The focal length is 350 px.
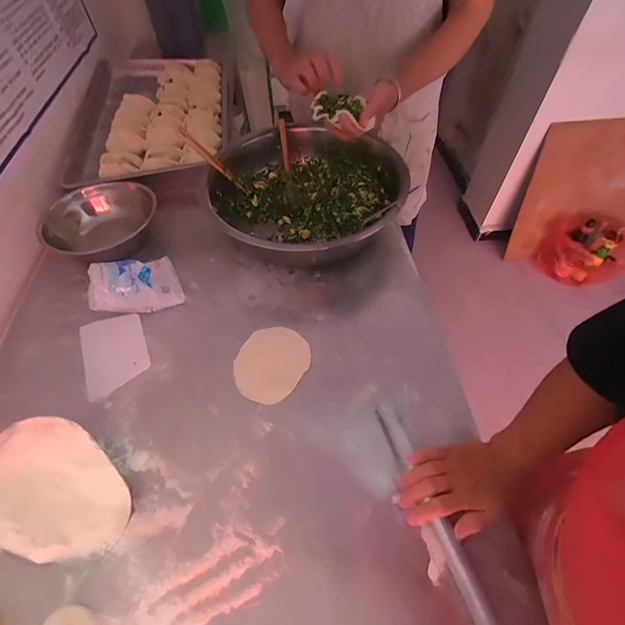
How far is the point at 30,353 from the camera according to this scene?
57.8 centimetres

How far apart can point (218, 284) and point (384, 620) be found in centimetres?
56.1

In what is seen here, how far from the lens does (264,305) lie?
2.141 ft

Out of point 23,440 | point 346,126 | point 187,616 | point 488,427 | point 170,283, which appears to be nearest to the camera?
point 187,616

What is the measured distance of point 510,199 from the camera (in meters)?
1.60

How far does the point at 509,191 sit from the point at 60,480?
184.0cm

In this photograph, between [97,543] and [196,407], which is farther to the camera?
[196,407]

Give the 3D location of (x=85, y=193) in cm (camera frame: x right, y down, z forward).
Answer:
(-48.3, -25.5, 71.7)

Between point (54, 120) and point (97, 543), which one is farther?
point (54, 120)

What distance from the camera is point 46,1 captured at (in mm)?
823

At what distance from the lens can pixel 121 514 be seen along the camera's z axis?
18.15 inches

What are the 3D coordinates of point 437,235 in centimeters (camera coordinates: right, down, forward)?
(62.1, -38.4, 171.4)

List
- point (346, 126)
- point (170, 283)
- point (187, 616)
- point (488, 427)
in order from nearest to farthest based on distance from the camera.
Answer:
point (187, 616)
point (346, 126)
point (170, 283)
point (488, 427)

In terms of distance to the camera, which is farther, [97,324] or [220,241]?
[220,241]

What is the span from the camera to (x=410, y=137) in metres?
0.78

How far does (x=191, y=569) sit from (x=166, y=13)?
5.154 feet

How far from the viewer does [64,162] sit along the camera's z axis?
2.668 ft

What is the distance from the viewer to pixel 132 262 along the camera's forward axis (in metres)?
0.61

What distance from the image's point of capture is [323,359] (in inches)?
23.30

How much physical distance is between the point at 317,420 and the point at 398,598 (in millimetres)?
223

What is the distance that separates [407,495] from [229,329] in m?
0.38

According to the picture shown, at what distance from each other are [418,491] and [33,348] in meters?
0.64

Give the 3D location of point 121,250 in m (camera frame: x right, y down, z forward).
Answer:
(-0.417, -0.137, 0.746)
